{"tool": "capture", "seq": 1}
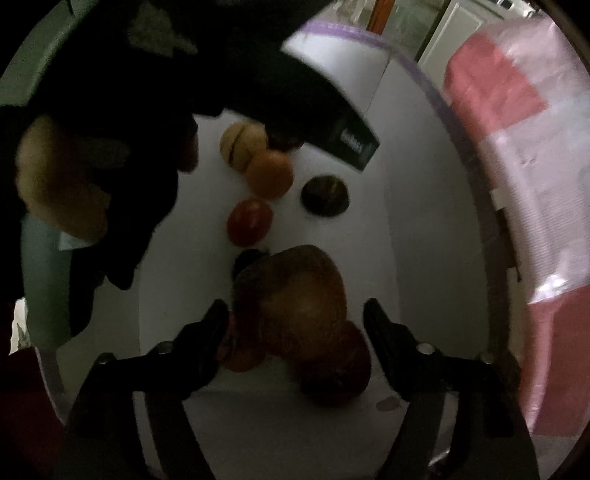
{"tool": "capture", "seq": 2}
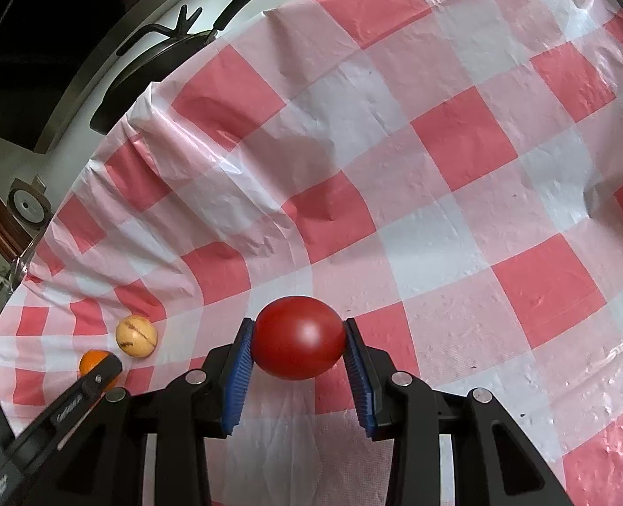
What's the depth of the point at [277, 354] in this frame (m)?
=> 0.098 m
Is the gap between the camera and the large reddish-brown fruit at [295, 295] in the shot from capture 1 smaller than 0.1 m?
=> Yes
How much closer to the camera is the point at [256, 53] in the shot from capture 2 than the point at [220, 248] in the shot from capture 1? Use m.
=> 0.065 m
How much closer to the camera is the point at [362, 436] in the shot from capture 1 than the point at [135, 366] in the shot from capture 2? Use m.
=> 0.123 m
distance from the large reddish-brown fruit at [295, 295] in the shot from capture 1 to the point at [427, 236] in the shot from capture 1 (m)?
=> 0.124 m
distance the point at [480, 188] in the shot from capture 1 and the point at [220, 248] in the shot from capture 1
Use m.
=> 0.200 m
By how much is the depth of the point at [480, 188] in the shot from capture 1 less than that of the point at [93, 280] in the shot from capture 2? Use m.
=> 0.146 m
